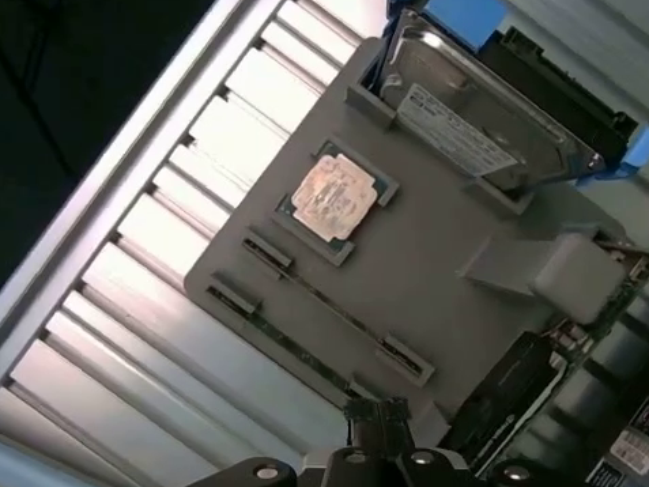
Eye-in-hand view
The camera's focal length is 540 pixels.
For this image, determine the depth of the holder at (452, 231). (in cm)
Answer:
34.6 cm
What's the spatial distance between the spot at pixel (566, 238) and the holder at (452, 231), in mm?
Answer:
133 mm
